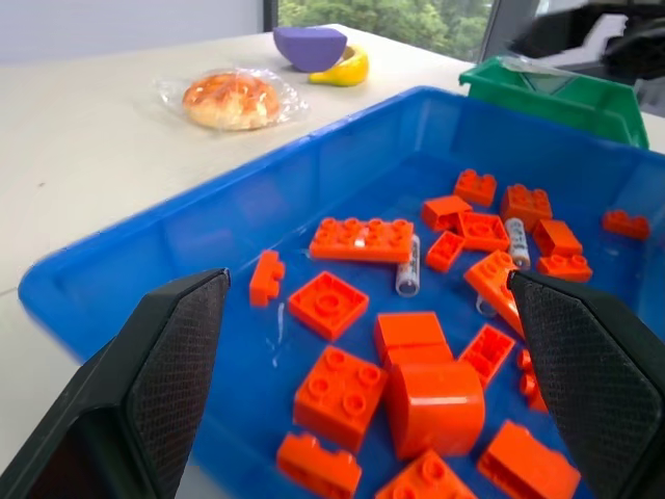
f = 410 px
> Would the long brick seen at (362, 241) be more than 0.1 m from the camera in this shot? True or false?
True
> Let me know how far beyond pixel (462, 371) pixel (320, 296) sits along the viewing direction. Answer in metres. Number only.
0.056
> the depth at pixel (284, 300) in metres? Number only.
0.230
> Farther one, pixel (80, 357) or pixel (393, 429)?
pixel (393, 429)
